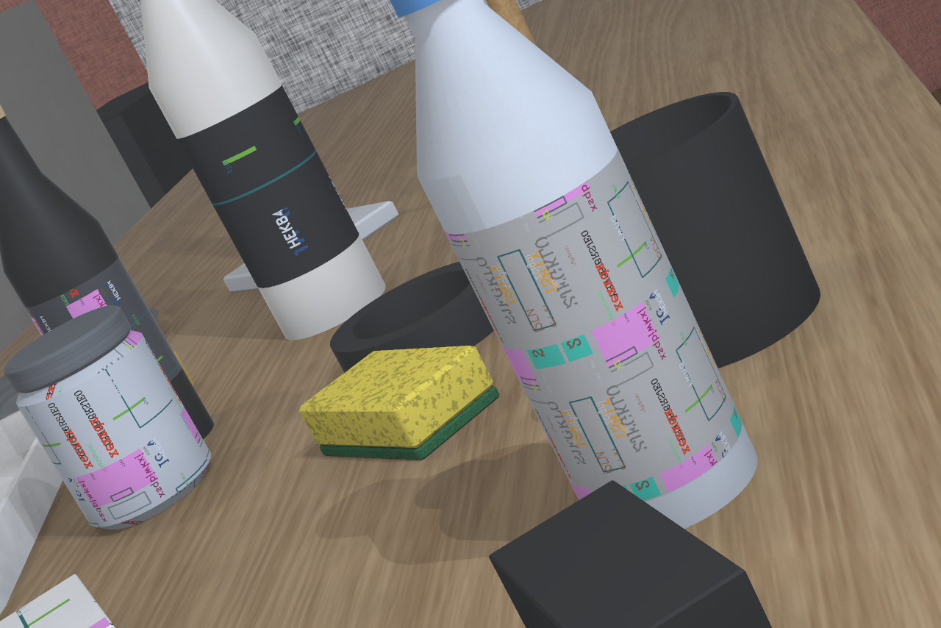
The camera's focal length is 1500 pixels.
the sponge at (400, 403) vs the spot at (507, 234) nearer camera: the spot at (507, 234)
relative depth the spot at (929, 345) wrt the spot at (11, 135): -27.3 cm
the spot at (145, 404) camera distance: 78.4 cm
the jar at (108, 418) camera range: 77.3 cm
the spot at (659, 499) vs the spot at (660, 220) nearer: the spot at (659, 499)
